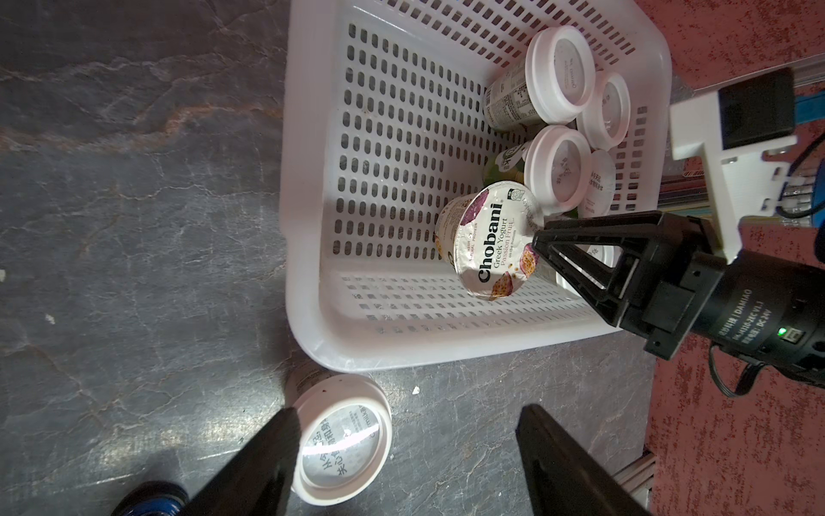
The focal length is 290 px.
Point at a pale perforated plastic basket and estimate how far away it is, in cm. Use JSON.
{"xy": [391, 142], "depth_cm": 25.0}
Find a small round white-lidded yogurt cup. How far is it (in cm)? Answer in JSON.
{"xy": [342, 405], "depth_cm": 17.1}
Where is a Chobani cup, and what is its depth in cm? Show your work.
Location: (488, 226)
Endpoints: (475, 194), (513, 292)
Apparent span = sqrt((513 - 475)^2 + (292 - 194)^2) = 105 px
Physical span: about 9.1 cm
Distance = focal length * physical span / apparent span = 290 * 9.1 / 105 = 25.1 cm
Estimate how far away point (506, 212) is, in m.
0.241
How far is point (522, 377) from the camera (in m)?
0.385
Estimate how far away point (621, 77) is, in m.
0.301
